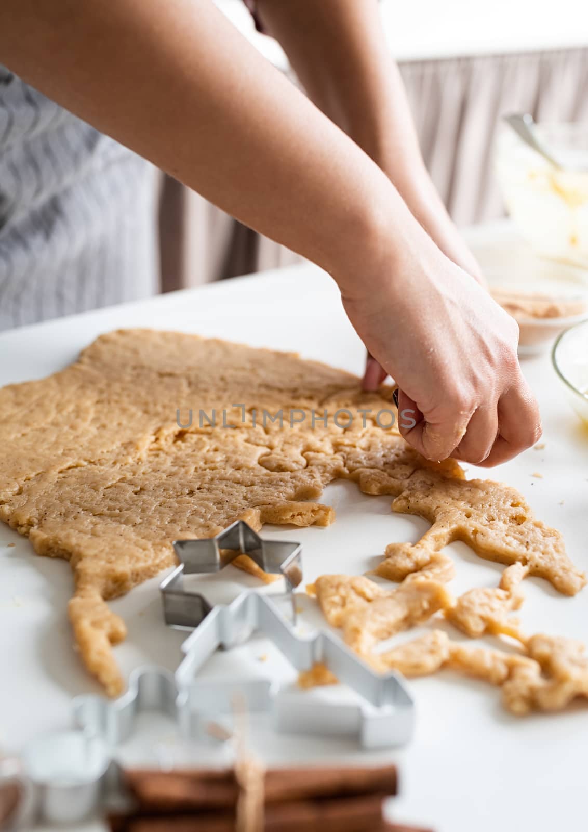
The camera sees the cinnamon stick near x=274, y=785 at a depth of 0.337 m.
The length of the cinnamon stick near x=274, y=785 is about 0.075 m.
